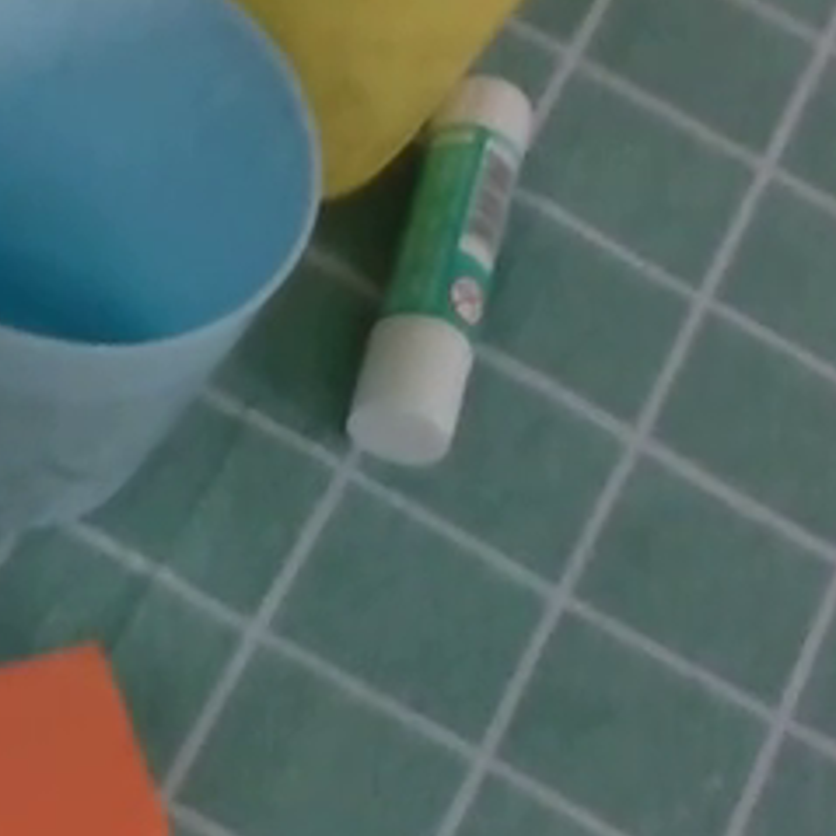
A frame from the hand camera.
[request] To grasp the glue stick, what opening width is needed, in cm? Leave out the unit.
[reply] 1.9
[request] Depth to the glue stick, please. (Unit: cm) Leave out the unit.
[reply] 42.2
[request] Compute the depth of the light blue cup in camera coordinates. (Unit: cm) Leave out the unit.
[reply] 37.3
